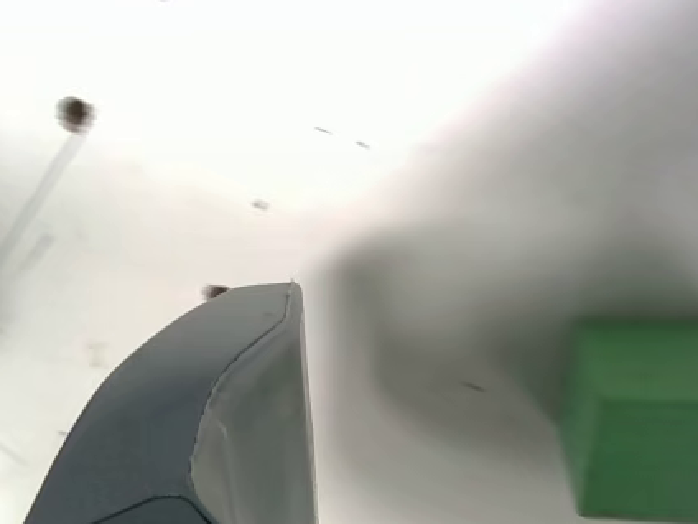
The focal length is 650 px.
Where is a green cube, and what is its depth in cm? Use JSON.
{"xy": [664, 394], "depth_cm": 15.1}
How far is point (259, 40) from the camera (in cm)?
16.1
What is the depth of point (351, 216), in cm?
18.0
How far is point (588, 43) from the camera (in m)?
0.148
